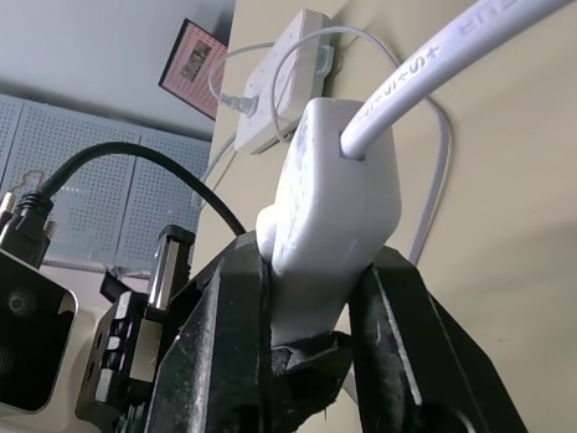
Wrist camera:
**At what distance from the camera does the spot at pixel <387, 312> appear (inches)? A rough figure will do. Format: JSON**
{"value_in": 3}

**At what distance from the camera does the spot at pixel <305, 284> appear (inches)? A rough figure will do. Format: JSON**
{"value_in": 3}

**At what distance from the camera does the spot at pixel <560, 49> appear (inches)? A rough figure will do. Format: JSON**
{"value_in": 8}

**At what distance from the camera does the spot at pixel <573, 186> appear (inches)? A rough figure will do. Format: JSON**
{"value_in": 7}

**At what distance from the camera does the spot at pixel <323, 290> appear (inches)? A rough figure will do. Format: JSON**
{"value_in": 3}

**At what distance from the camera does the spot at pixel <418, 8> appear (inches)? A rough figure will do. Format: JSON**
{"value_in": 12}

